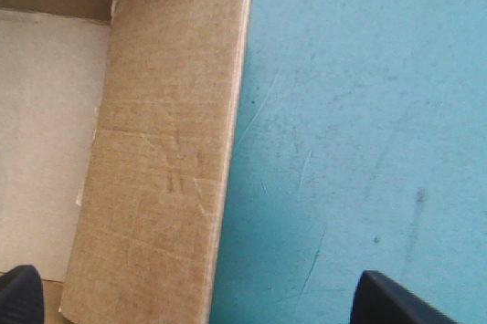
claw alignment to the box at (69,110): left: 8.4 cm; up: 1.0 cm
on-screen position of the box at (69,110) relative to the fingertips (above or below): above
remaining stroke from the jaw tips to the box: 19.6 cm
